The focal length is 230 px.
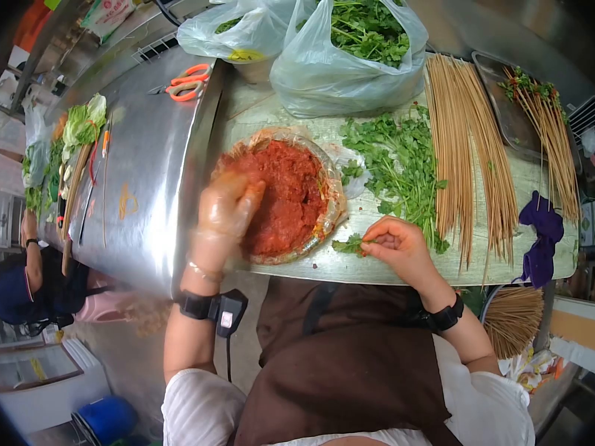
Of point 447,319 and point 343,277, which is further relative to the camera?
point 343,277

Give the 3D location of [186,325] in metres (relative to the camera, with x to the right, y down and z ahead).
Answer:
(-0.142, 0.131, 0.246)

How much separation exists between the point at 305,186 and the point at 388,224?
0.147 metres

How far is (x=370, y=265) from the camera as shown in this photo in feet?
1.189

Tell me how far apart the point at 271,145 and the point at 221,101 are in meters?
0.239

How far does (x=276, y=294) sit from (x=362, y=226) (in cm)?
22.8

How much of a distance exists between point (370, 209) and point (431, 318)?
0.212 meters

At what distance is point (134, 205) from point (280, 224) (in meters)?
0.268

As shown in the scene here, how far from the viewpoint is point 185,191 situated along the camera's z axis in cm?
33.7

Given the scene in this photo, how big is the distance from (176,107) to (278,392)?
18.37 inches

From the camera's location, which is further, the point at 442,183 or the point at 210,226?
the point at 442,183

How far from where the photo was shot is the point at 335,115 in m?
0.398

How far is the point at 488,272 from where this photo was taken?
30.8 centimetres

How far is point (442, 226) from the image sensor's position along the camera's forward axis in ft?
1.090

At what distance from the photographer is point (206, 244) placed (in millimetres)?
257

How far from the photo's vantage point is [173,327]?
0.252 m

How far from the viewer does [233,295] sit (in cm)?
27.6

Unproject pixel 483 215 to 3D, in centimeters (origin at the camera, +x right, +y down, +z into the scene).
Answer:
(35.1, -1.5, 32.3)

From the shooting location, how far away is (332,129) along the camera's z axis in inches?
15.81

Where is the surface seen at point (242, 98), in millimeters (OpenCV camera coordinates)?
(-125, -283, 449)

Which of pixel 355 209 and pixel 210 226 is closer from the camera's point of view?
pixel 210 226
